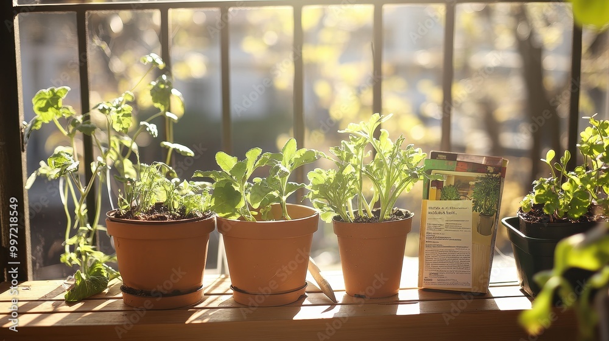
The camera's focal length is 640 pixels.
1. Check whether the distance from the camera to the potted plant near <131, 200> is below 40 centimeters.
No
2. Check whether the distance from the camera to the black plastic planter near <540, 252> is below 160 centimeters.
Yes
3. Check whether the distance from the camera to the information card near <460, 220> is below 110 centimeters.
Yes
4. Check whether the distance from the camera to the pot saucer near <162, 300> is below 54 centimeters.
No
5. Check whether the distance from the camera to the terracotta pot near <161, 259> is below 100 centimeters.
Yes
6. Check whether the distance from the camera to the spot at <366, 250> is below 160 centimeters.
Yes
